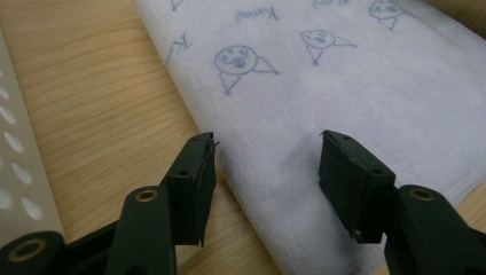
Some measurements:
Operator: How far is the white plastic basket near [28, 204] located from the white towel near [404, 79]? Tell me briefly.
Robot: The distance is about 17.2 centimeters.
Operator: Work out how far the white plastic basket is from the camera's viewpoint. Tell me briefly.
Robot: 8.6 centimeters, roughly.
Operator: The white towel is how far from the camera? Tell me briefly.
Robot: That's 12.7 centimeters.
